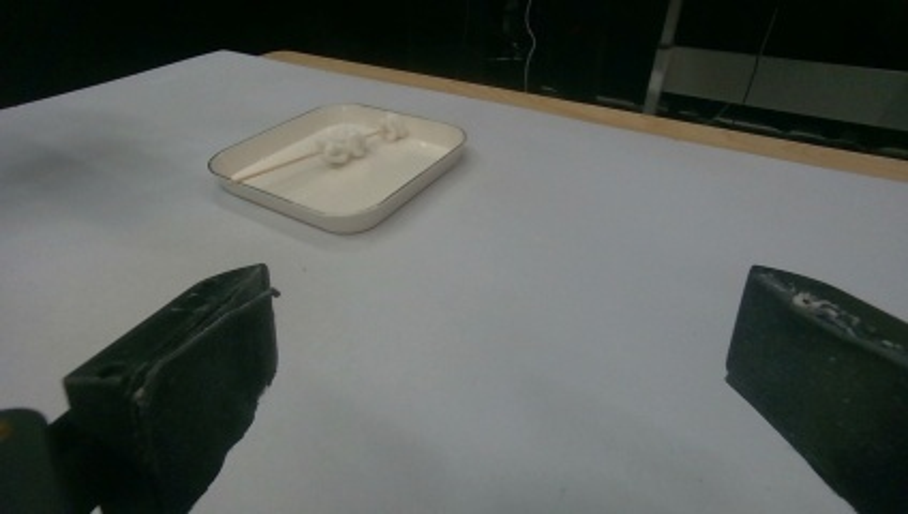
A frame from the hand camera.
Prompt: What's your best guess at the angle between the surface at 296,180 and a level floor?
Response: 0°.

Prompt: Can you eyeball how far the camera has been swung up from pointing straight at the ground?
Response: 52°.

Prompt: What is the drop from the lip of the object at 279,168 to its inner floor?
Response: 17mm.

